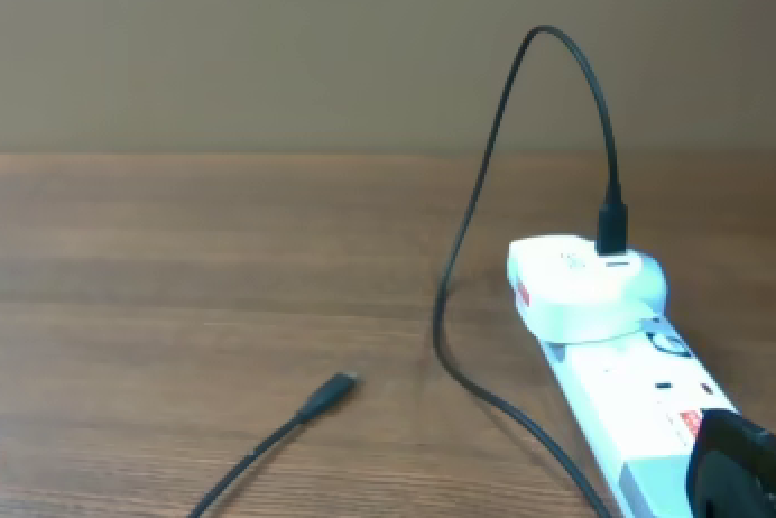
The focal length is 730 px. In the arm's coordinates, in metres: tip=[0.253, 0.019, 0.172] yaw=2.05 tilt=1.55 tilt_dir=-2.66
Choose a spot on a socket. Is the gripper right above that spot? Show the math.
Socket: at (629, 391)
Going straight down, the gripper lands: below the picture
Offset right in the picture ≈ 0.121 m
Offset up in the picture ≈ 0.178 m
Picture right, in the arm's axes = (cos(yaw), sin(yaw)) = (cos(2.05), sin(2.05)) = (-0.461, 0.887)
Picture up, in the arm's axes = (-sin(yaw), cos(yaw)) = (-0.887, -0.461)
Move = offset right × picture right + offset up × picture up = 0.121 × (-0.461, 0.887) + 0.178 × (-0.887, -0.461) = (-0.214, 0.025) m
Target = tip + move = (0.253, 0.019) + (-0.214, 0.025) = (0.039, 0.044) m
Distance to move = √((-0.214)² + 0.025²) = 0.215 m
Lined up (within 0.02 m)? 0.215 ≥ 0.02, so no
